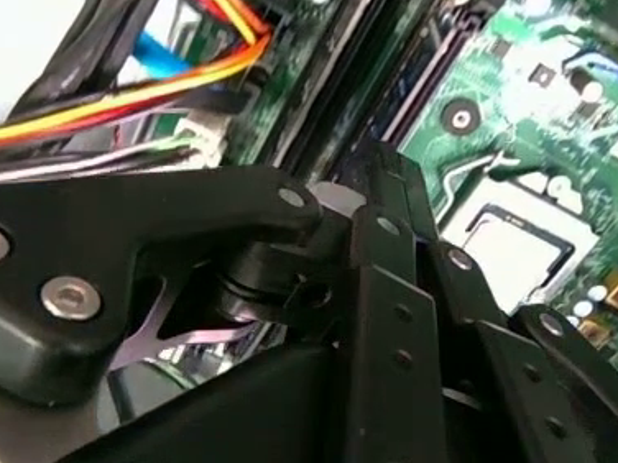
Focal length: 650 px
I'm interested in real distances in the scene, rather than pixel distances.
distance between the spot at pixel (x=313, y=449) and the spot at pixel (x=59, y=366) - 29 millimeters
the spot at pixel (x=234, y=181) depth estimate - 115 millimeters
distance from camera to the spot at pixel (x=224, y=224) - 104 millimeters
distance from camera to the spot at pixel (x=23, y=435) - 71 millimeters
